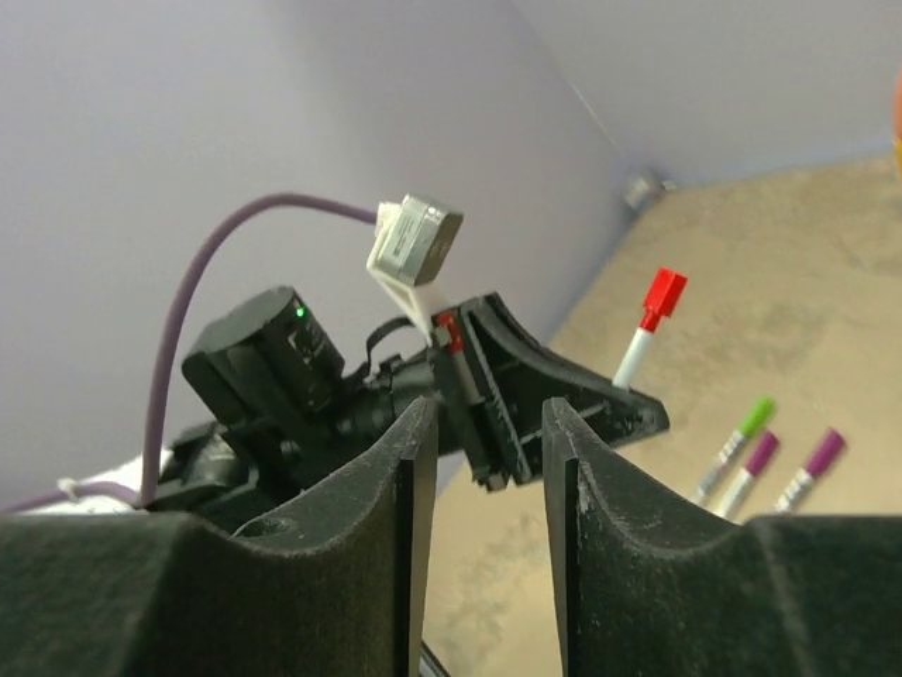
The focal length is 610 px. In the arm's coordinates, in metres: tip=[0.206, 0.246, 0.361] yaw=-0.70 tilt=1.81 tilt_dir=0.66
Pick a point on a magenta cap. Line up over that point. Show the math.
Magenta cap: at (826, 452)
Going straight down, the gripper lands: below the image
Error right in the image ≈ 0.043 m
Error up in the image ≈ 0.234 m
Image right, in the arm's axes = (cos(yaw), sin(yaw)) = (cos(-0.70), sin(-0.70)) = (0.765, -0.644)
Image up, in the arm's axes = (-sin(yaw), cos(yaw)) = (0.644, 0.765)
Move = error right * image right + error up * image up = 0.043 * (0.765, -0.644) + 0.234 * (0.644, 0.765) = (0.184, 0.151) m
Goal = tip + move = (0.206, 0.246) + (0.184, 0.151) = (0.390, 0.397) m
Length of the move = sqrt(0.184^2 + 0.151^2) = 0.238 m
Lined up already (within 0.02 m)? 0.238 >= 0.02, so no
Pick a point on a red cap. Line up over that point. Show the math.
Red cap: at (670, 282)
Going straight down, the gripper lands: below the image
Error right in the image ≈ 0.037 m
Error up in the image ≈ 0.164 m
Image right, in the arm's axes = (cos(yaw), sin(yaw)) = (cos(-0.70), sin(-0.70)) = (0.765, -0.644)
Image up, in the arm's axes = (-sin(yaw), cos(yaw)) = (0.644, 0.765)
Move = error right * image right + error up * image up = 0.037 * (0.765, -0.644) + 0.164 * (0.644, 0.765) = (0.134, 0.102) m
Goal = tip + move = (0.206, 0.246) + (0.134, 0.102) = (0.340, 0.348) m
Length of the move = sqrt(0.134^2 + 0.102^2) = 0.168 m
Lined up already (within 0.02 m)? 0.168 >= 0.02, so no
